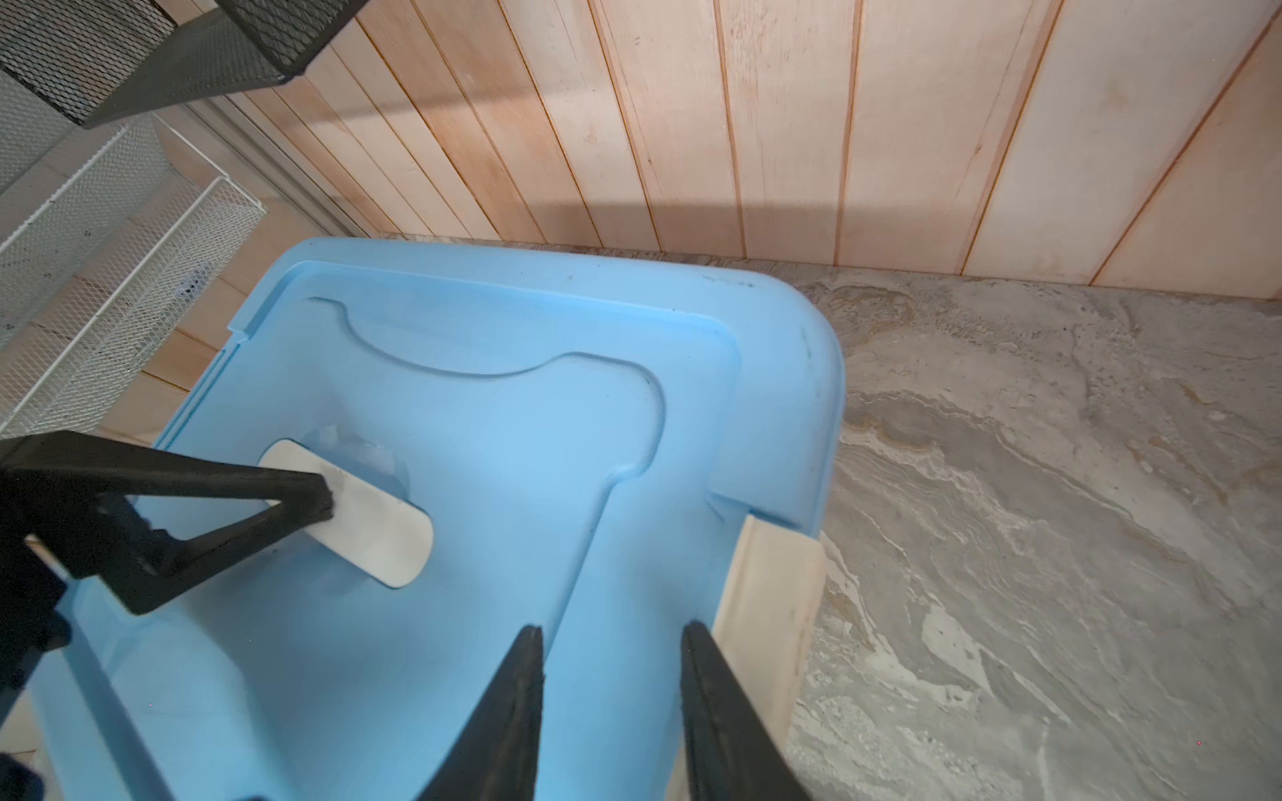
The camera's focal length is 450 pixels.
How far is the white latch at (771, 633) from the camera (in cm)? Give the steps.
True span ≈ 2.2 cm
Edge pixels: (715, 620), (809, 642)
Span in the image = √((809 − 715)² + (642 − 620)²) = 97 px
Depth = focal length × true span ÷ span in the image = 450 × 2.2 ÷ 97 = 10.2 cm
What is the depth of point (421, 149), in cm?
44.2
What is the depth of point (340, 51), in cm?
38.0
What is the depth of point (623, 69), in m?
0.289
